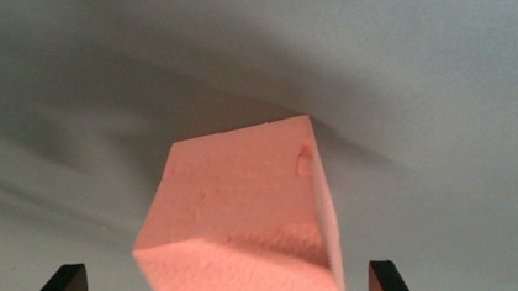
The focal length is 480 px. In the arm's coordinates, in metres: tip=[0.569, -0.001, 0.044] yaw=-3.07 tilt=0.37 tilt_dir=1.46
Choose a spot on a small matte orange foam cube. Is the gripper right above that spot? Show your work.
Small matte orange foam cube: at (237, 250)
Going straight down, the gripper lands at: (229, 271)
Offset right in the image: about 0.005 m
Offset up in the image: about 0.022 m
Image right, in the arm's axes = (cos(yaw), sin(yaw)) = (cos(-3.07), sin(-3.07)) = (-0.997, -0.072)
Image up, in the arm's axes = (-sin(yaw), cos(yaw)) = (0.072, -0.997)
Move = offset right * image right + offset up * image up = 0.005 * (-0.997, -0.072) + 0.022 * (0.072, -0.997) = (-0.003, -0.022) m
New position = tip + move = (0.569, -0.001) + (-0.003, -0.022) = (0.566, -0.023) m
Length of the move = sqrt((-0.003)^2 + (-0.022)^2) = 0.022 m
Lined up (within 0.02 m)? 0.022 >= 0.02, so no
